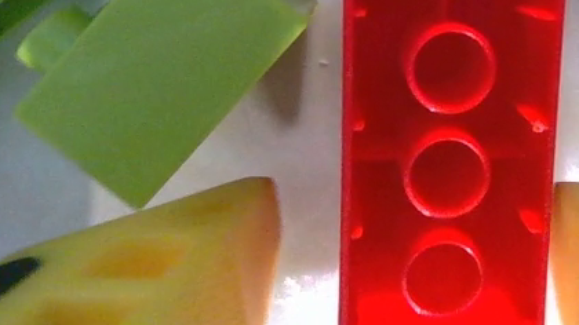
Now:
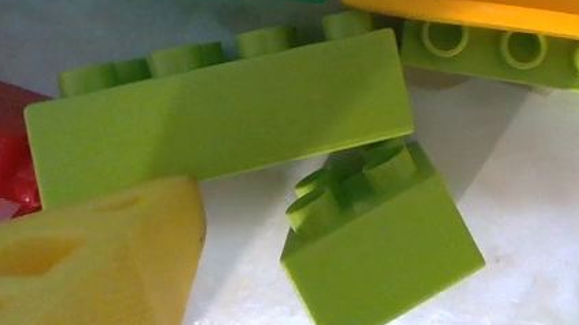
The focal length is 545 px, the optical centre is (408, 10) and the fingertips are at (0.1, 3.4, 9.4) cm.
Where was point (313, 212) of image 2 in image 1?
[40, 42]
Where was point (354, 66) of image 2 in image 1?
out of view
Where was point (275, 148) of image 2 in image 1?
out of view
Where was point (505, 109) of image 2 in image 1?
out of view
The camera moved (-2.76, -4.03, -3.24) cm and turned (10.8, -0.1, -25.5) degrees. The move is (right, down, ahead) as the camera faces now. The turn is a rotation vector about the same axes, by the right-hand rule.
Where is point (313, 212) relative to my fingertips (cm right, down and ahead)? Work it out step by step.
In image 1: (40, 42)
Lens distortion: small
With the camera's turn undone = (40, 42) rotated by (-10.8, 0.1, 25.5) degrees = (41, -20)
Disparity in x = 41 − 313 = -272 px
Pixels from centre = 41 − 408 = -367 px
Depth = (focal length × move right − pixels from centre × move ahead) ÷ disparity = (545 × (-2.76) − (-367) × (-3.24)) ÷ (-272) = (-1504.2 − 1189.08) ÷ (-272) = -2693.28 ÷ (-272) = 9.9 cm
Right of the camera = (x − centre x) × depth ÷ focal length = (313 − 408) × 9.9 ÷ 545 = -1.7 cm
Down from the camera = (y − centre y) × depth ÷ focal length = (212 − 10) × 9.9 ÷ 545 = 3.7 cm
Offset = (right, down, depth) − fingertips = (-1.7, 3.7, 9.9) − (0.1, 3.4, 9.4) = (-1.8, 0.3, 0.5) cm
Would closing now pinch that exact spot? yes
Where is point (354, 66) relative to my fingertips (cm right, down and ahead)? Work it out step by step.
In image 1: out of view, so can't triangulate
Estimated depth ≈ 9.7 cm
Right of the camera = (x − centre x) × depth ÷ focal length = (354 − 408) × 9.7 ÷ 545 = -1.0 cm
Down from the camera = (y − centre y) × depth ÷ focal length = (66 − 10) × 9.7 ÷ 545 = 1.0 cm
Offset = (right, down, depth) − fingertips = (-1.0, 1.0, 9.7) − (0.1, 3.4, 9.4) = (-1.1, -2.4, 0.3) cm
Would closing now pinch that exact spot? no
